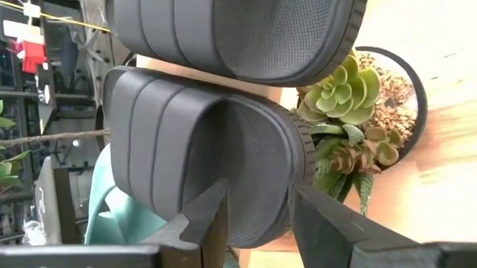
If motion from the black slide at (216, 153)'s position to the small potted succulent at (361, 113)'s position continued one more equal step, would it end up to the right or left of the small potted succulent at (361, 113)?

Right

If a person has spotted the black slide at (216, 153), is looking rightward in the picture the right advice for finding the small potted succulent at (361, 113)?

Yes

